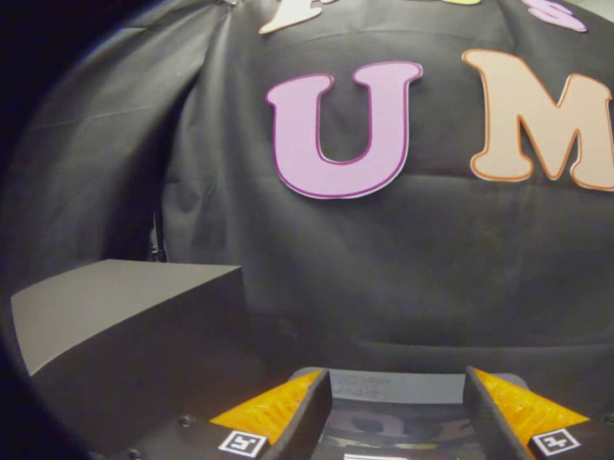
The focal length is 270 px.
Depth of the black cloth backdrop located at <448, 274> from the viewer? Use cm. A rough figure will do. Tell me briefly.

Estimated at 42 centimetres.

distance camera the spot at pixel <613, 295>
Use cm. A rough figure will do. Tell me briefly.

Approximately 27 centimetres.

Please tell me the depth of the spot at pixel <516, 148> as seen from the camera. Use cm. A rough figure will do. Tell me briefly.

It's roughly 32 centimetres from the lens.

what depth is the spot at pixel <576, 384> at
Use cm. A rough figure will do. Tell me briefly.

The camera is 30 centimetres from the spot at pixel <576, 384>.

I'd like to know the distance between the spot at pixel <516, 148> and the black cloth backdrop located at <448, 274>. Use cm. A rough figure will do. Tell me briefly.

27 centimetres

